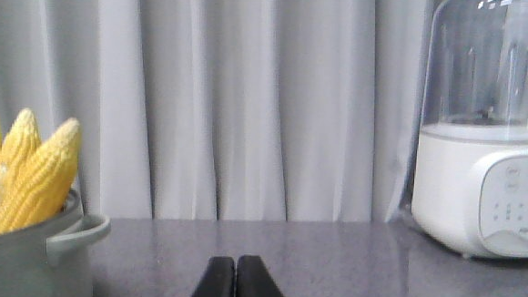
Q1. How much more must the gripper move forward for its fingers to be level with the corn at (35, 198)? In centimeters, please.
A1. Approx. 27.0 cm

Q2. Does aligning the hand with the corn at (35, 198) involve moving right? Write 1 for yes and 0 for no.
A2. 0

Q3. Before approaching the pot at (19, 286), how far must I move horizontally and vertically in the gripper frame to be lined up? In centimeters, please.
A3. Left 16.8 cm, down 13.9 cm

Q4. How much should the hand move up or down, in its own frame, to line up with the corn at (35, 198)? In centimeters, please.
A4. Down 9.1 cm

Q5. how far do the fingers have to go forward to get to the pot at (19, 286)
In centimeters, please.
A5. Approx. 20.6 cm

